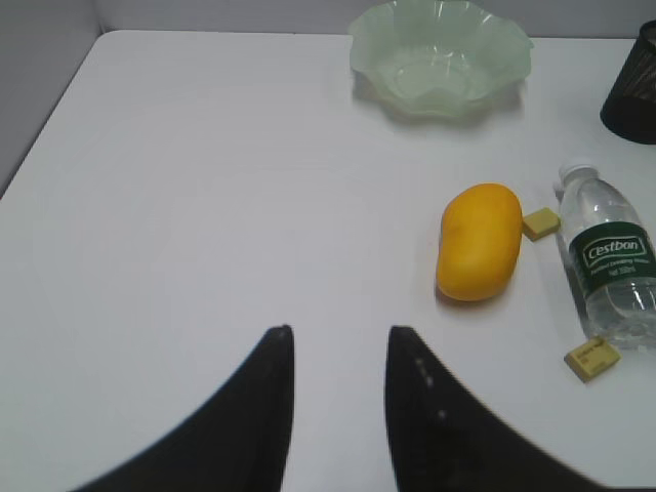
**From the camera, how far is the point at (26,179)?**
That's 19.3 inches.

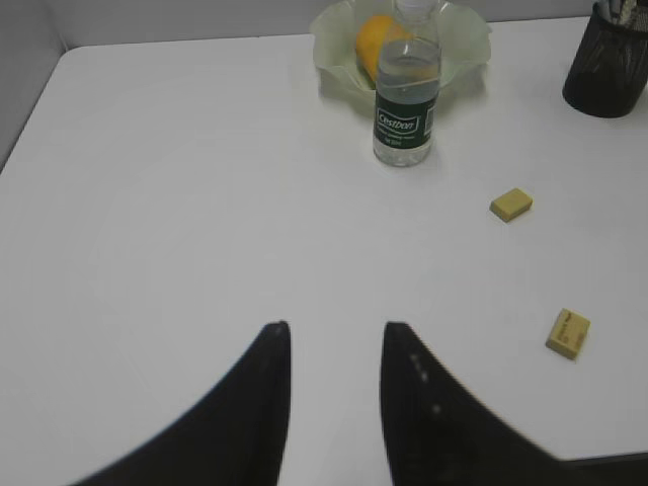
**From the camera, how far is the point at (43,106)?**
That's 23.1 inches.

